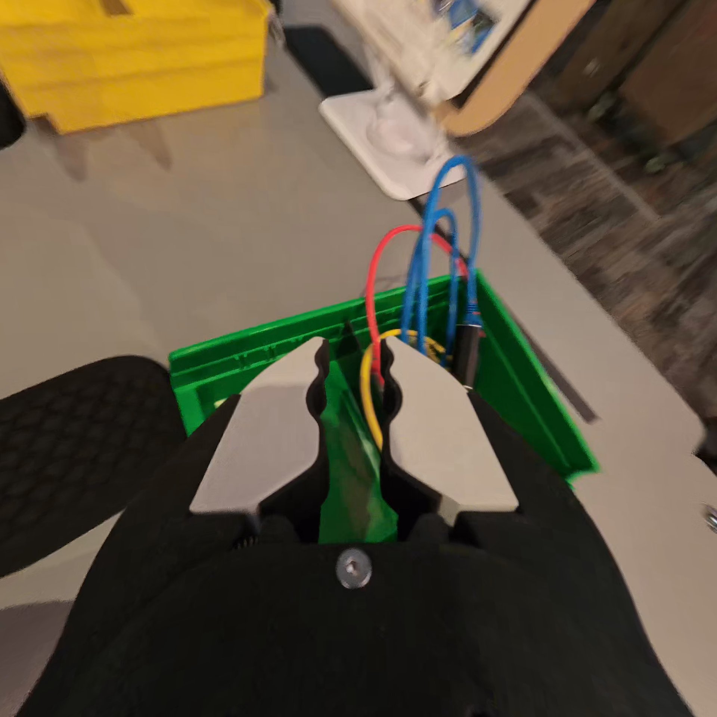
- point (570,267) distance from lens: 1620 mm
- measured distance the small dark metal switch @ (467,353) to point (412,143): 422 mm
- further back: point (489,238) or the green plastic divided bin @ (535,388): Point (489,238)
